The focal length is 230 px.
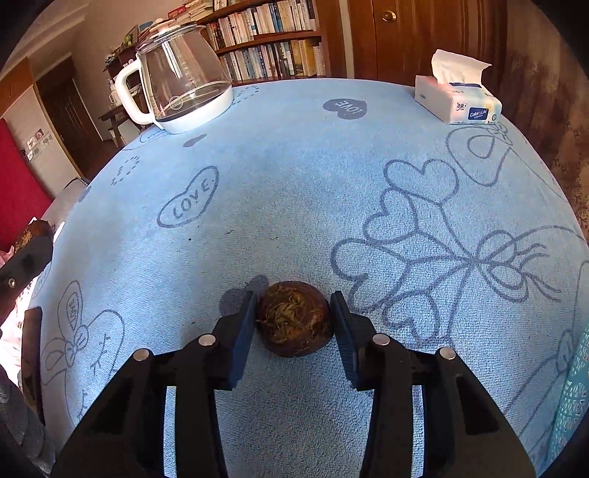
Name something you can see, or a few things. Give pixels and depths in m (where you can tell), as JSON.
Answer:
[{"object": "glass kettle", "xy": [184, 88]}, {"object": "tissue pack", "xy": [458, 101], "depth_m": 0.191}, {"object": "light blue basket wall", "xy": [574, 405]}]

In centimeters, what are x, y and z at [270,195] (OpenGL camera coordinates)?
(-1.8, 3.7, -18.5)

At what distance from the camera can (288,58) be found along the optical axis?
89.6 cm

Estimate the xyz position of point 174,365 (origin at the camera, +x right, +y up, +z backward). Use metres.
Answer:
(-0.043, -0.045, -0.065)

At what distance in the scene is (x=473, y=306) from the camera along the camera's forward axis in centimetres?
10.4

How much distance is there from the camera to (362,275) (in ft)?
0.438

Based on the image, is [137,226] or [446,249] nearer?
[446,249]

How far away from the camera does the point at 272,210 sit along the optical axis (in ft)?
0.577

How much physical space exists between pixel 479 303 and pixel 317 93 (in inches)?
13.95

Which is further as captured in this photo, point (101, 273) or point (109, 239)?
point (109, 239)

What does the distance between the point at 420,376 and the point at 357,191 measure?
143mm

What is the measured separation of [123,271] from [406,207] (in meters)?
0.249

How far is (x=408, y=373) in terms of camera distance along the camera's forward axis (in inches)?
2.24

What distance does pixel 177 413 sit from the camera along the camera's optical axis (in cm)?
4.2

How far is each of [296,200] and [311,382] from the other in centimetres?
13.1

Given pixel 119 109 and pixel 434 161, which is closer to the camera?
pixel 434 161

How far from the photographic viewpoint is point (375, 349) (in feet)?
0.237

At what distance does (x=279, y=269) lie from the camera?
14.6 cm
